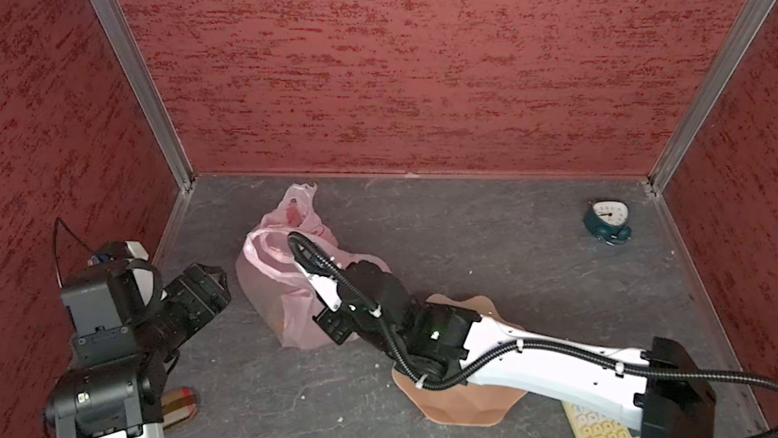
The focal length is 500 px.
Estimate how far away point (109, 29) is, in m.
0.944
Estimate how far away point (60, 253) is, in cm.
81.9
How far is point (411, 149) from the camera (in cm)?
120.1
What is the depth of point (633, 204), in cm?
119.0
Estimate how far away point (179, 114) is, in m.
1.134
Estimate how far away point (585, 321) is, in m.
0.995
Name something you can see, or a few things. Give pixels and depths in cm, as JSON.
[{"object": "teal twin-bell alarm clock", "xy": [607, 221], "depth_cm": 110.8}]
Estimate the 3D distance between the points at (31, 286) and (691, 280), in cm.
126.6
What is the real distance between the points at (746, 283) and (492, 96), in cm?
62.9
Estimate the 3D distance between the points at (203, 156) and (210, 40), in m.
0.331
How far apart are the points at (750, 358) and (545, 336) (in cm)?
69.7
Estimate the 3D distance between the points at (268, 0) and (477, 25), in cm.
39.6
